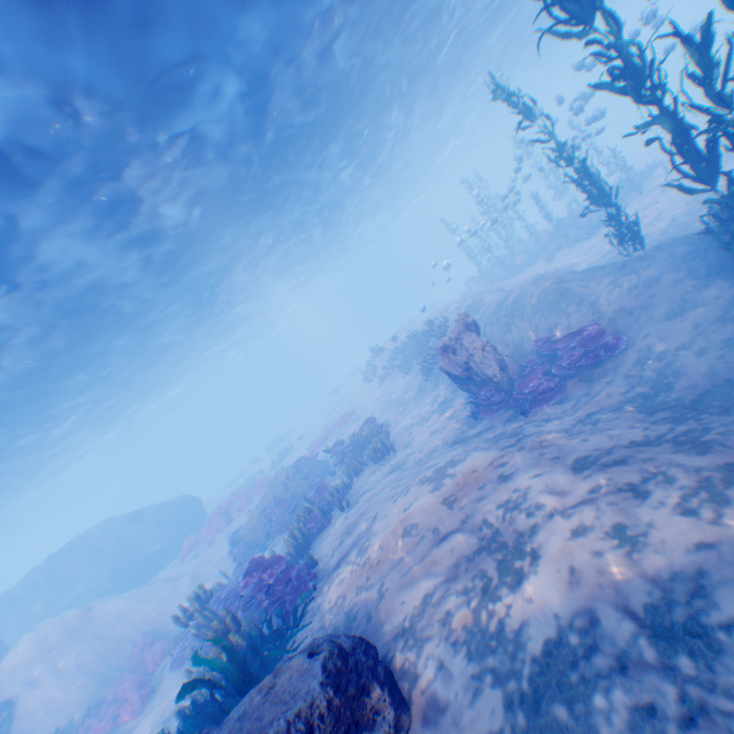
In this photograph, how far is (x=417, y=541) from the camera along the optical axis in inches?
234

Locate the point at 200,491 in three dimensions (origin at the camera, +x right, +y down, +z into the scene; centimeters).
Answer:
(-3113, 2337, 6885)

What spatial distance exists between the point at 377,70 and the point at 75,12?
1288 cm

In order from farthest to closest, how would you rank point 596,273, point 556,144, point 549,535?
point 596,273, point 556,144, point 549,535

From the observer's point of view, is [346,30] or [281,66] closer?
[281,66]

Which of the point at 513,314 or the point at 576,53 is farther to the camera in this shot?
the point at 576,53

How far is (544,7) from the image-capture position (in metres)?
6.67

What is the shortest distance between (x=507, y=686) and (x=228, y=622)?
6443 mm

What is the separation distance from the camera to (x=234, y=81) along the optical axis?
1095 centimetres

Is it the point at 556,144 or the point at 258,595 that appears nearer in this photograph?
the point at 258,595

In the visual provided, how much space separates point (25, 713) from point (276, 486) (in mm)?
11945

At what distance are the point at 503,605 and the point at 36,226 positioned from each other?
1392cm

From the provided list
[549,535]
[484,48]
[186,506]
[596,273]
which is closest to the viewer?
[549,535]

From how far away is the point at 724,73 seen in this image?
603cm

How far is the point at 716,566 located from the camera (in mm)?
3016

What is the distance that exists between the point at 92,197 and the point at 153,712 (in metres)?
15.8

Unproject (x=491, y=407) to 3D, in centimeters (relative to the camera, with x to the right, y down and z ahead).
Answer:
(386, 127, 1141)

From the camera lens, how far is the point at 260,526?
17.7m

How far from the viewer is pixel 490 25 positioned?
21.0 metres

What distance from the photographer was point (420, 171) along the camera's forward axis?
39884 millimetres

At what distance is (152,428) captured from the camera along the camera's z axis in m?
54.4

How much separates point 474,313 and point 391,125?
45.9 feet

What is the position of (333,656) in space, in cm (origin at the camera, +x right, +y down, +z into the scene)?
(-36, 309, 393)
